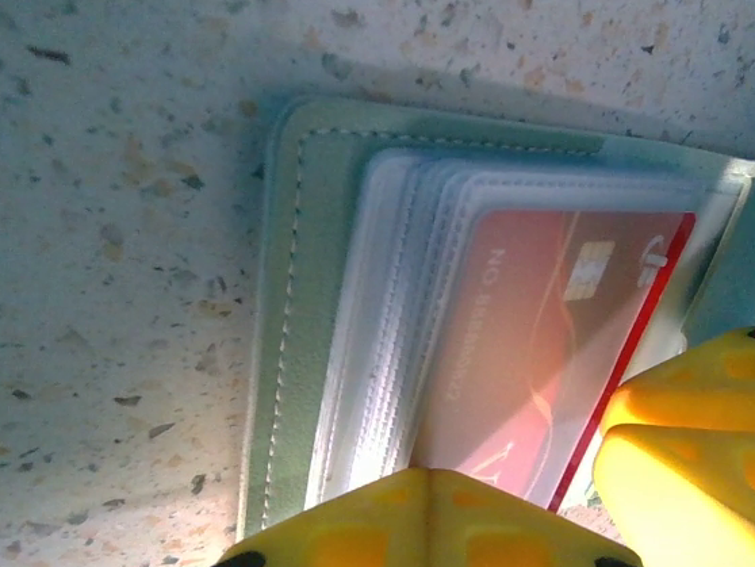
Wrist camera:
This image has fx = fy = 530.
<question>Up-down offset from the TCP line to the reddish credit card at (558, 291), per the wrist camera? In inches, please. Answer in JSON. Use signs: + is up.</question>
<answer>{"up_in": 1.4}</answer>
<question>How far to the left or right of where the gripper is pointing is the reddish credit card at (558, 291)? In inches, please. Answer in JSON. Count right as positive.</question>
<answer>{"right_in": 0.8}</answer>
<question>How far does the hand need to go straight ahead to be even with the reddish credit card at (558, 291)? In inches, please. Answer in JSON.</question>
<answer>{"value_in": 0.5}</answer>
